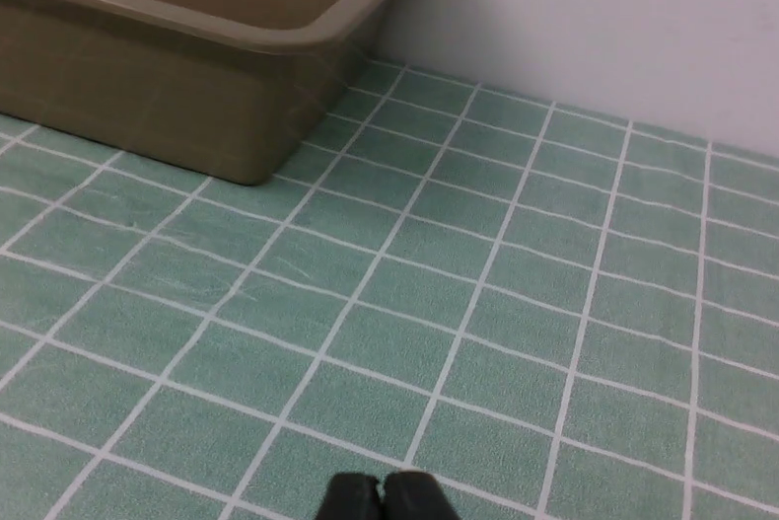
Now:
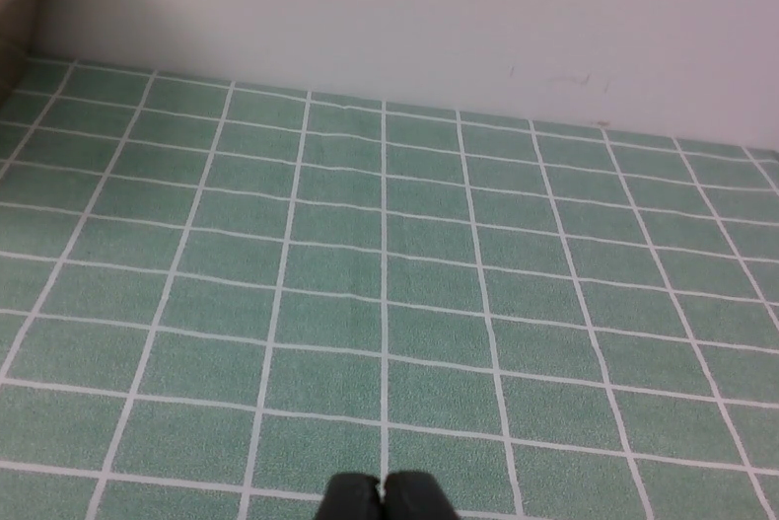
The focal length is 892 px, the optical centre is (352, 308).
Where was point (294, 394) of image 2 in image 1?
[593, 428]
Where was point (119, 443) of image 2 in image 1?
[421, 439]
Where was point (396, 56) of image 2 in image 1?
[735, 97]
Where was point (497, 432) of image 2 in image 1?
out of view
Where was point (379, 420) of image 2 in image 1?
[682, 475]
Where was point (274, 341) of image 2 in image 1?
[576, 370]
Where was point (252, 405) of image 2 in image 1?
[550, 430]
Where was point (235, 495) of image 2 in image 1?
[528, 517]
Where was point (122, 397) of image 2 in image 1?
[426, 395]
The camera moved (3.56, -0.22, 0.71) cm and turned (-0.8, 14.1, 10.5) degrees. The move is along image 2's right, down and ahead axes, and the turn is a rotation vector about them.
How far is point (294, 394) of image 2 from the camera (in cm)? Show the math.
In image 1: (593, 428)
Lens distortion: small
Corrected for the turn = (593, 428) rotated by (0.8, -14.1, -10.5) degrees = (385, 387)
Shift in x = 385 − 294 = 91 px
Pixels from centre = 385 − 352 = 33 px
Depth = (focal length × move right − pixels from centre × move ahead) ÷ shift = (892 × 3.56 − 33 × 0.71) ÷ 91 = (3175.52 − 23.43) ÷ 91 = 3152.09 ÷ 91 = 34.6 cm
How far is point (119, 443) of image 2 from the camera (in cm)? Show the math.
In image 1: (421, 439)
Lens distortion: small
Corrected for the turn = (421, 439) rotated by (0.8, -14.1, -10.5) degrees = (223, 433)
Shift in x = 223 − 119 = 104 px
Pixels from centre = 223 − 352 = -129 px
Depth = (focal length × move right − pixels from centre × move ahead) ÷ shift = (892 × 3.56 − (-129) × 0.71) ÷ 104 = (3175.52 − (-91.59)) ÷ 104 = 3267.11 ÷ 104 = 31.4 cm
